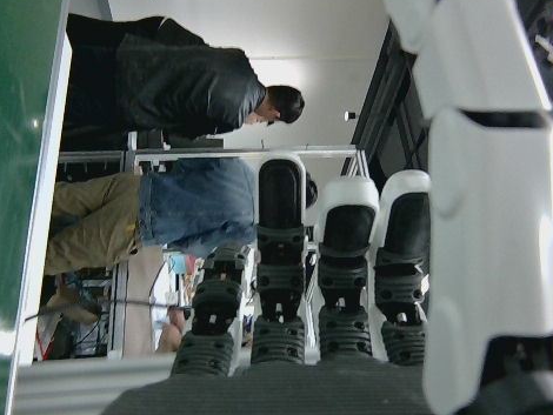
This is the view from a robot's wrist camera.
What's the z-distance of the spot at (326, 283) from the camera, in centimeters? Around 20.3 cm
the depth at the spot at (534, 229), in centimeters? Around 8.1 cm
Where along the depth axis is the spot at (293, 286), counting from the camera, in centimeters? Around 19.9 cm
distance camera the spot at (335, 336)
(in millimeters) Around 188 mm
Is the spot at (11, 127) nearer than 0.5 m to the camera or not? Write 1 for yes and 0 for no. 1
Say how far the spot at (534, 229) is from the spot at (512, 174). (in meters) Around 0.009 m
